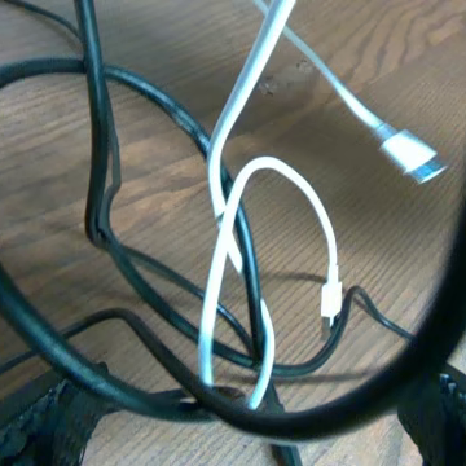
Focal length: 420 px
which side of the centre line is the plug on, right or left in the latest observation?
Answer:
Right.
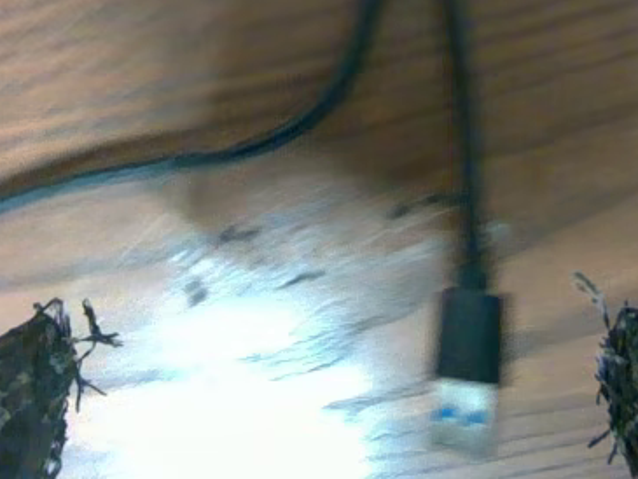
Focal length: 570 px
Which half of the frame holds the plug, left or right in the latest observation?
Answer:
Right.
